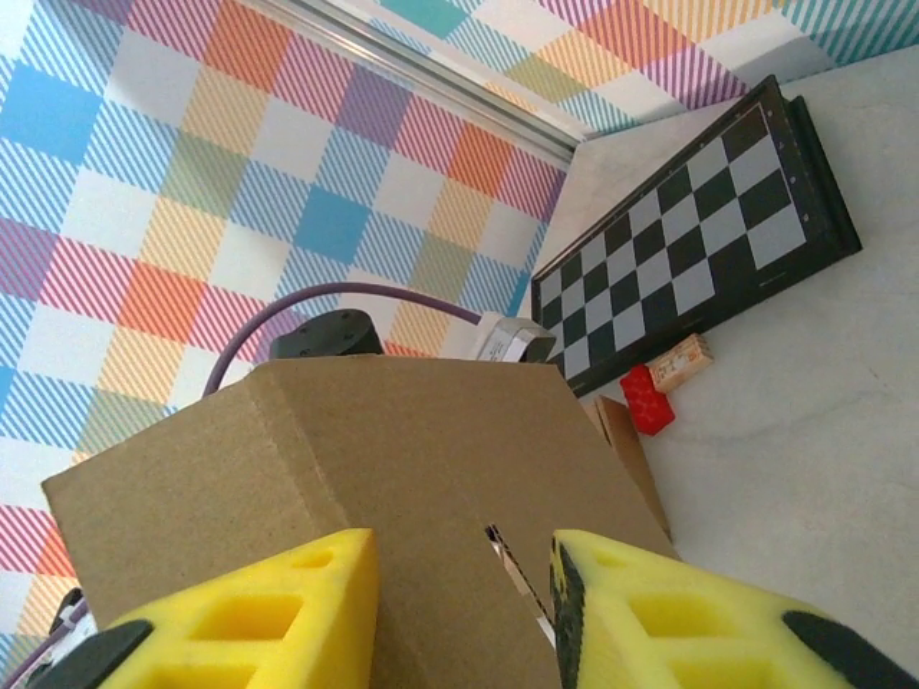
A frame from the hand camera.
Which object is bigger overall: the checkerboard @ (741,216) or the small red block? the checkerboard
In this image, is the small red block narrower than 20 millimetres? no
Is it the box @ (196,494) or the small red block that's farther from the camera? the small red block
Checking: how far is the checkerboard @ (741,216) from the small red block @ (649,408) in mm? 188 millimetres
